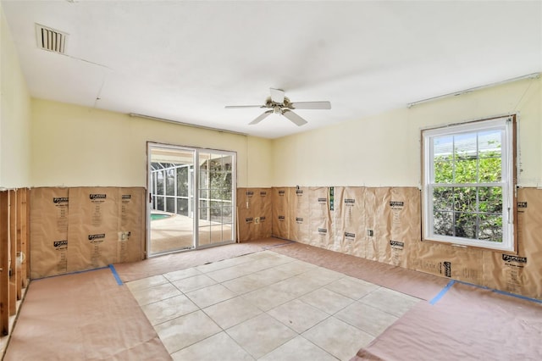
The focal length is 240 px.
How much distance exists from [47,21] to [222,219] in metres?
4.47

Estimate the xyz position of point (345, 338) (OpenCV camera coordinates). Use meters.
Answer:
(0.68, 1.45, 2.22)

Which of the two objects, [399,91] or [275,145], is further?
[275,145]

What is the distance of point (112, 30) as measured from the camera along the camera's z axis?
2100 mm

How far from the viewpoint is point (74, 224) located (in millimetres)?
3900

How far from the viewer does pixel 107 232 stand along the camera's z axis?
13.7 feet

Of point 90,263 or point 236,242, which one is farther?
point 236,242

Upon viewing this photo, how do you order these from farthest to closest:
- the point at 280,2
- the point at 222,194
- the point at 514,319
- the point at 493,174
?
the point at 222,194 > the point at 493,174 > the point at 514,319 > the point at 280,2

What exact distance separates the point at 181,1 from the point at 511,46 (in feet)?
9.97

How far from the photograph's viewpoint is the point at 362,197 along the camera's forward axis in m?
4.62

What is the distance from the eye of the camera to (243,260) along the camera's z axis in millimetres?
4488

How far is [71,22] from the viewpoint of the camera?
6.61 feet

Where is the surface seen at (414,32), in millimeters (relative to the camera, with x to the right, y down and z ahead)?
(1272, -1310, 2148)

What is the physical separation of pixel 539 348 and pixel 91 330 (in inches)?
158

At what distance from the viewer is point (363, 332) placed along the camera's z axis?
2.31 m

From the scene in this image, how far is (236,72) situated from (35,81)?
8.52ft

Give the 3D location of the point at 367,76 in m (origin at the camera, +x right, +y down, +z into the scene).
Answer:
(1.18, -1.27, 2.97)

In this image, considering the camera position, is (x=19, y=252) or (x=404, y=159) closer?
(x=19, y=252)

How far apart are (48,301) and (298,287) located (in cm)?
304

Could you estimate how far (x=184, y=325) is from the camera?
2.42 meters

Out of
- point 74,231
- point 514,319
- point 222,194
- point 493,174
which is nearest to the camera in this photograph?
point 514,319

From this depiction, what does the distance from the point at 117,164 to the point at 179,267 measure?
83.7 inches

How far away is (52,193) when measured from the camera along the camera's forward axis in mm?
3740
